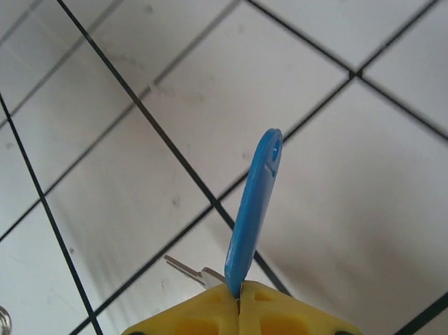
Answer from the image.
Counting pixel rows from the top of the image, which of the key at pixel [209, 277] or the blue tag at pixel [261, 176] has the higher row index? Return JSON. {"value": "the key"}
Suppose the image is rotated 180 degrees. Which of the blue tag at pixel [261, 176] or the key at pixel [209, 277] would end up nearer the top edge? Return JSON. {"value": "the key"}
